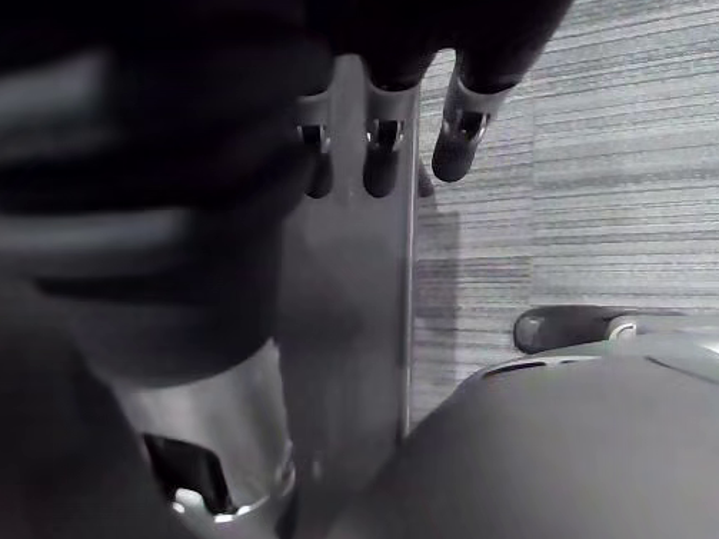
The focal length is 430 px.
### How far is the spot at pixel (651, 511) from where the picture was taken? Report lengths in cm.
9.1 cm

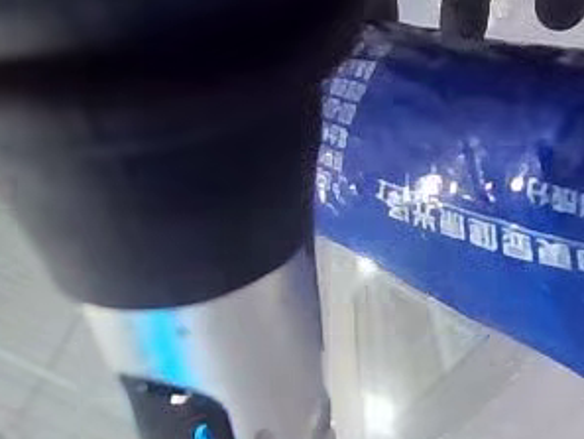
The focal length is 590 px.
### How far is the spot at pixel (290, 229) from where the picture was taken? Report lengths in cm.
6.4 cm

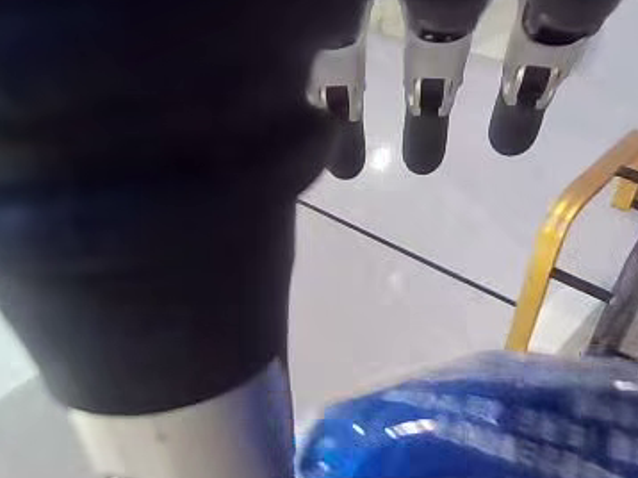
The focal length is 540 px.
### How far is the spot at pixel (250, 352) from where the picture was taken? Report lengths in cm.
5.6 cm

